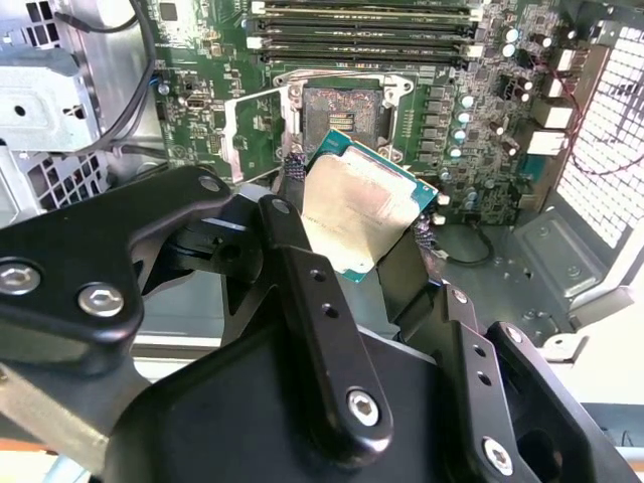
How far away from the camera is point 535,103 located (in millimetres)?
291

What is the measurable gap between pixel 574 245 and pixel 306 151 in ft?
0.66

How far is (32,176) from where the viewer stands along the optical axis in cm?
26.3

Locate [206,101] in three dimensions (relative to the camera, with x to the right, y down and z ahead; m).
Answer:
(-0.086, -0.105, 0.302)

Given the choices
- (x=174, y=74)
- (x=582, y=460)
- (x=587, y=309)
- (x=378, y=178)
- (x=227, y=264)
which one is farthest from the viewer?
(x=174, y=74)

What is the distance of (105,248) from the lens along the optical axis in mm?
72

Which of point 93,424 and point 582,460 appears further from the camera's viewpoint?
point 582,460

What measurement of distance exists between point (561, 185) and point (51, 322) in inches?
12.70

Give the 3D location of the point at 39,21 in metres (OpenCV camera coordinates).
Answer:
(-0.188, -0.146, 0.264)

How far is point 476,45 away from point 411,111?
0.201 ft

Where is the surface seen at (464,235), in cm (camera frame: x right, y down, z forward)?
(12.6, -0.3, 34.8)

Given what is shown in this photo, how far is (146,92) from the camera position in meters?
0.27

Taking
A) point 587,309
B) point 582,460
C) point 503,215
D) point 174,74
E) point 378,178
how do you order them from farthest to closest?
point 503,215 → point 174,74 → point 587,309 → point 378,178 → point 582,460

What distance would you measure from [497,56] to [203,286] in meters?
0.26

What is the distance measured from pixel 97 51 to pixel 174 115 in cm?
7.1

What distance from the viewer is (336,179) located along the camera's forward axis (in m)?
0.14

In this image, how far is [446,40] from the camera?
0.887 feet

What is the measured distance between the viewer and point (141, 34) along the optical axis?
28.8cm

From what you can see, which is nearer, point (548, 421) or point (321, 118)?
point (548, 421)

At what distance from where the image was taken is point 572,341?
233 mm

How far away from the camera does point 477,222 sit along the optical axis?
1.159ft

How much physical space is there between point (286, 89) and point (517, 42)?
16.3cm

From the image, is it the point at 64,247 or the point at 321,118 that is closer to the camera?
the point at 64,247
